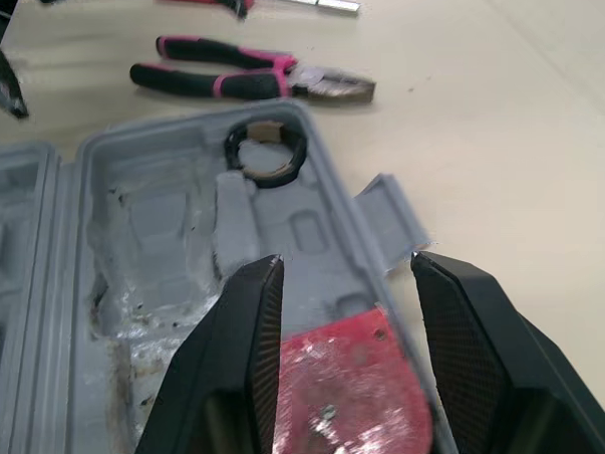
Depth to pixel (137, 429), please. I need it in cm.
Roughly 13.4 centimeters
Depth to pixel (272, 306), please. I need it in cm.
Roughly 8.0 centimeters
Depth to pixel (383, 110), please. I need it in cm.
Roughly 24.4 centimeters
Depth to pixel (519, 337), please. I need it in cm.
Roughly 6.2 centimeters
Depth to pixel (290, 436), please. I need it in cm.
Roughly 12.8 centimeters
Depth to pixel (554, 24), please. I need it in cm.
Roughly 30.9 centimeters
